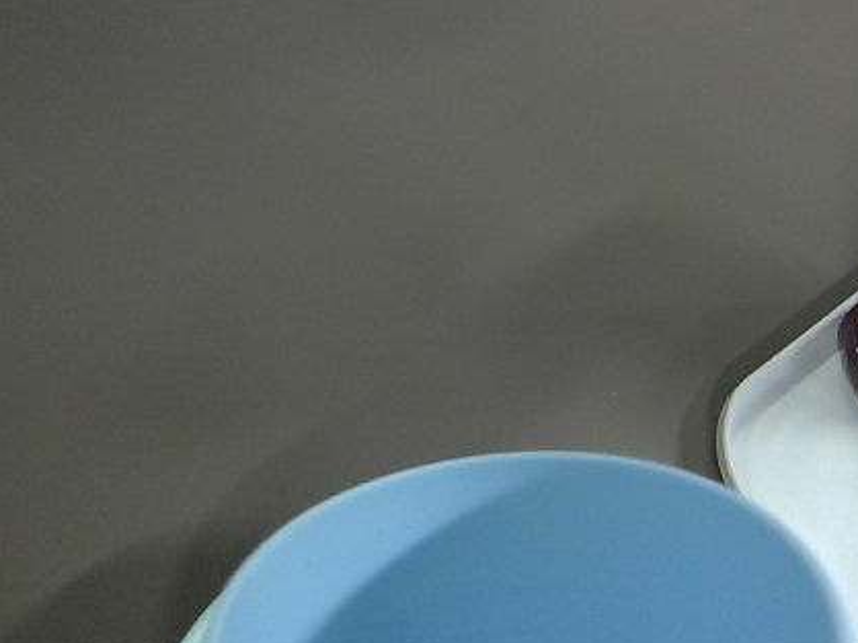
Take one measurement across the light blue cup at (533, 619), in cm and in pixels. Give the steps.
Physical size: about 10.7 cm
Edge pixels: (214, 619), (844, 619)
Size in pixels = 844 - 214 = 630 px
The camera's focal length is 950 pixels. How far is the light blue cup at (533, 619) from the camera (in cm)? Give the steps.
Depth = focal length * physical size / size in pixels = 950 * 10.7 / 630 = 16.1 cm
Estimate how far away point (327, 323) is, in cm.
33.3
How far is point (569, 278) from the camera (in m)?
0.367
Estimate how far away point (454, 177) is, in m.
0.370
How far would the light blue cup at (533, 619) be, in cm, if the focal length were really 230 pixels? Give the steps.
Depth = focal length * physical size / size in pixels = 230 * 10.7 / 630 = 3.9 cm
